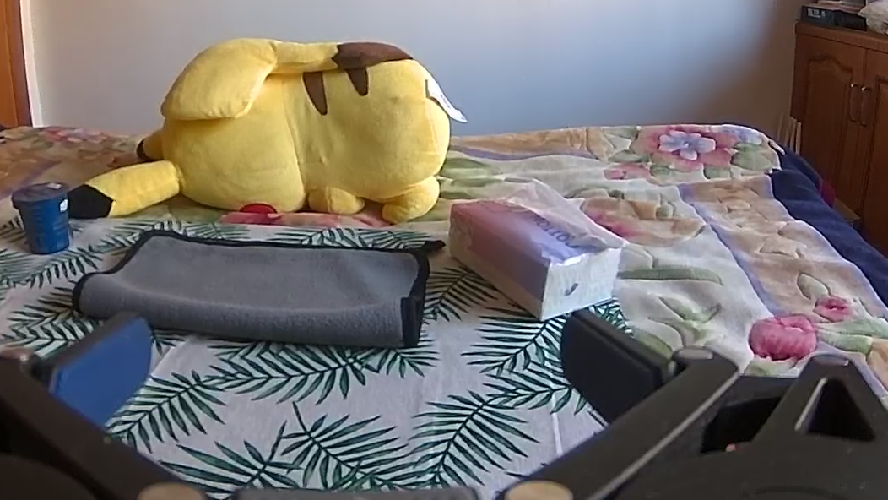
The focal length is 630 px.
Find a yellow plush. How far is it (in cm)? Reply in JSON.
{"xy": [329, 128], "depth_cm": 77.9}
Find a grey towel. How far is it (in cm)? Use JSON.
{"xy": [334, 296], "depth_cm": 52.1}
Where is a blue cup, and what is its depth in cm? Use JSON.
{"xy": [43, 204], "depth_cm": 60.4}
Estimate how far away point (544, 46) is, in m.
1.69
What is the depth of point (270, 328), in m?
0.47
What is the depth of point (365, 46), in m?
0.80
